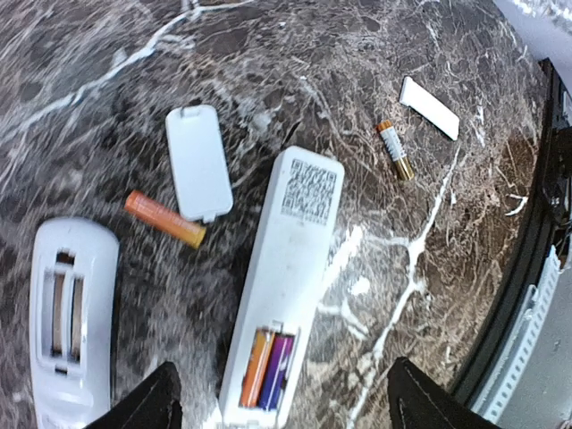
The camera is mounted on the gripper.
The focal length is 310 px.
If motion from the purple battery seen at 282,344's position to the orange battery seen at 154,214's position continued one more equal step, would it end up to the right or left of the orange battery seen at 154,214?
left
Would tapping the orange battery seen at 154,214 from the right move it closer to the middle of the image?
no
